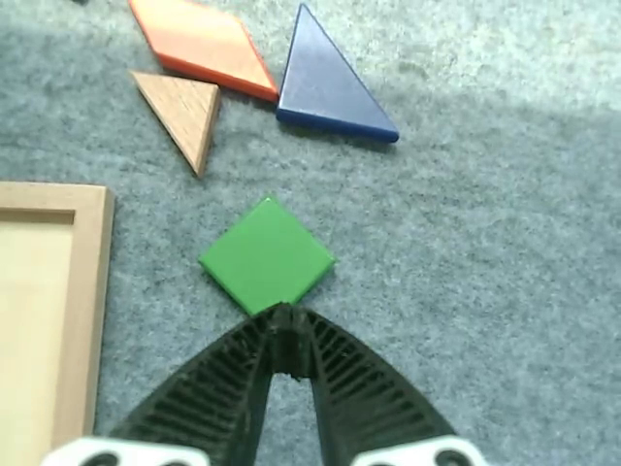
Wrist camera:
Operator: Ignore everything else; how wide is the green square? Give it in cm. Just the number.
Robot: 3.5
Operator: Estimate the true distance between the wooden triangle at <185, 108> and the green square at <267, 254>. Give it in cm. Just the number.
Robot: 6.3
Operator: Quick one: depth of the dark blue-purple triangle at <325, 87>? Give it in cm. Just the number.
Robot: 16.8
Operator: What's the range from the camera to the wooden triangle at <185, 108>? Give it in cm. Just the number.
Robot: 16.4
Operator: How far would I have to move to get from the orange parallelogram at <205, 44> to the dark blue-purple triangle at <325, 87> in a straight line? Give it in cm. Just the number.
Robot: 4.9
